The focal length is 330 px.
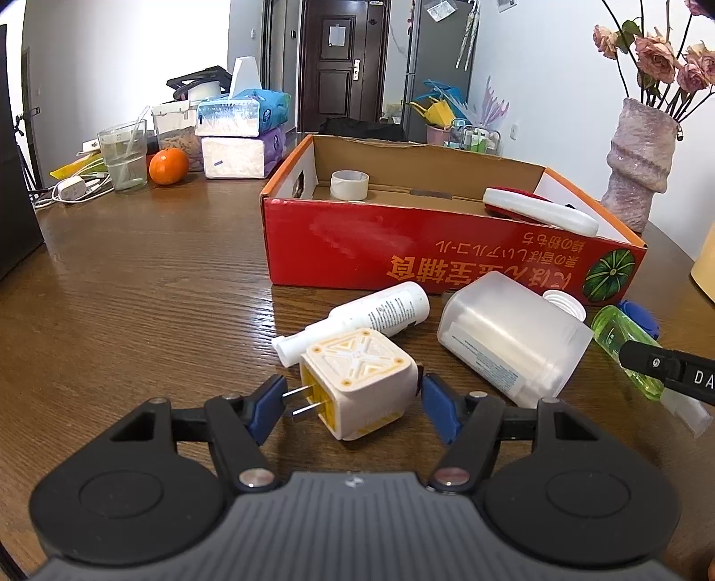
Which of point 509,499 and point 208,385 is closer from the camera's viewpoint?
point 509,499

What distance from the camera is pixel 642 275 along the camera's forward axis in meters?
0.322

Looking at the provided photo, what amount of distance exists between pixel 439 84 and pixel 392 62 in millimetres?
2105

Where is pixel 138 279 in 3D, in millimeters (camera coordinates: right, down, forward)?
(-188, -16, 245)

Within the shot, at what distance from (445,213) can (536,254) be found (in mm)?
82

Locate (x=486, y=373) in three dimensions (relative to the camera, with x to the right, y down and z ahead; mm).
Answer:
(73, 42, 173)

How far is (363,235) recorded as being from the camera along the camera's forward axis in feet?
0.712

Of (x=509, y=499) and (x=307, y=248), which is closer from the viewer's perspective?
(x=509, y=499)

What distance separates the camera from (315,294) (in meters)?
0.243

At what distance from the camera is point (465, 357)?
18.4cm

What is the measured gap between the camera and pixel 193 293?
0.235 metres

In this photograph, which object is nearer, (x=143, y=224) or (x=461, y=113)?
(x=143, y=224)

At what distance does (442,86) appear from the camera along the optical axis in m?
2.189

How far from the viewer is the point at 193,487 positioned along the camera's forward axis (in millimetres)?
51

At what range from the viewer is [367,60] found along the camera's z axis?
3.672 meters

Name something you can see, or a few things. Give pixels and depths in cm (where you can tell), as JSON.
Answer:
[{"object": "white tube", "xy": [380, 310], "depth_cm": 19.2}, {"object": "frosted white container", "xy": [509, 340], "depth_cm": 16.3}, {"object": "red cardboard box", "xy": [401, 243], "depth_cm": 22.0}, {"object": "glass", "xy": [123, 154]}, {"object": "white brush", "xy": [538, 210], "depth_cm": 24.7}, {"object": "tape roll", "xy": [350, 184], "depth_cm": 37.3}]

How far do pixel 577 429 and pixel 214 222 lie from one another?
1.161 feet

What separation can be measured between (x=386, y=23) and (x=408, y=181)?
4.547 meters
